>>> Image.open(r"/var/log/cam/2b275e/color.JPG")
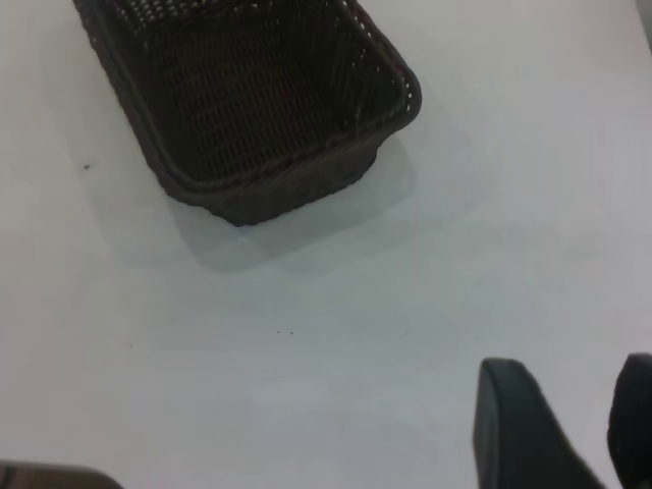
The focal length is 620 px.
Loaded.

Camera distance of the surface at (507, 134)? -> About 553 millimetres
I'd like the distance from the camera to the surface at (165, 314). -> About 468 millimetres
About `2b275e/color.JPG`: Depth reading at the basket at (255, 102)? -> About 543 millimetres
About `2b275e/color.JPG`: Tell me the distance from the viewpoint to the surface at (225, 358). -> About 450 millimetres
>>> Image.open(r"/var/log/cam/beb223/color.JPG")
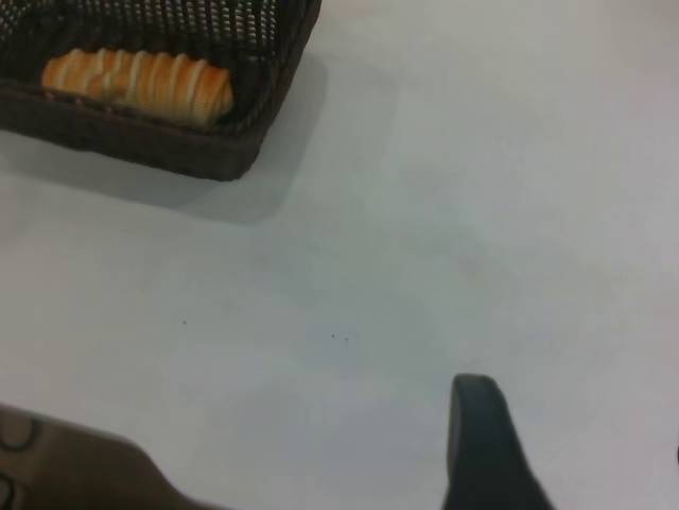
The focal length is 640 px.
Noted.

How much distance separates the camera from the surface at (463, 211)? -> About 522 millimetres
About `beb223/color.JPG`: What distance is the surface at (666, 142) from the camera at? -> About 562 millimetres
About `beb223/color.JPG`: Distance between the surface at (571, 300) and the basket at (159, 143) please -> About 326 millimetres
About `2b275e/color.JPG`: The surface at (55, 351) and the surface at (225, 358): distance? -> About 124 millimetres
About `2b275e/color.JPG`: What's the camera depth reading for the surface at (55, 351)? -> About 454 millimetres
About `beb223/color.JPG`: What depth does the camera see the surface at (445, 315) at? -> About 475 millimetres
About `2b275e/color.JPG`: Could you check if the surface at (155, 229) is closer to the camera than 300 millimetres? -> No
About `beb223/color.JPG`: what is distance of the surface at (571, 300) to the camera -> About 483 millimetres
